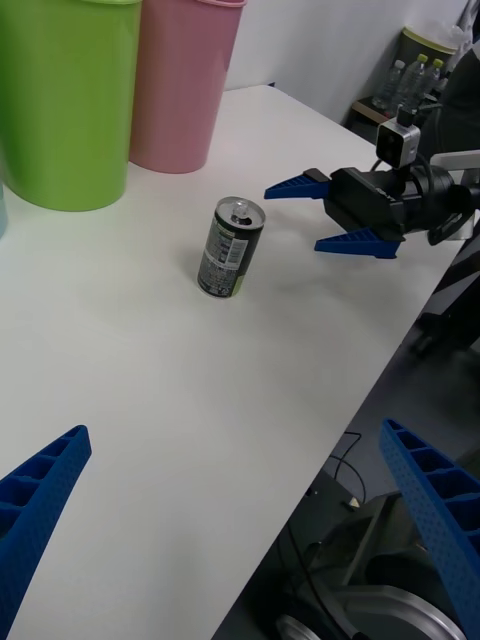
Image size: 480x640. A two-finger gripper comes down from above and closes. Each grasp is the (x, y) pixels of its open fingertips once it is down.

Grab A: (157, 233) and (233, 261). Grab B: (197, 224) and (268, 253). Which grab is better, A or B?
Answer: B

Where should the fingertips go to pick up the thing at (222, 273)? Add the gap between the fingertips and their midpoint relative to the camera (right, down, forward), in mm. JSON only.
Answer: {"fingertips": [[200, 224], [266, 246]], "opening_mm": 72, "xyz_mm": [-5, -91, 415]}

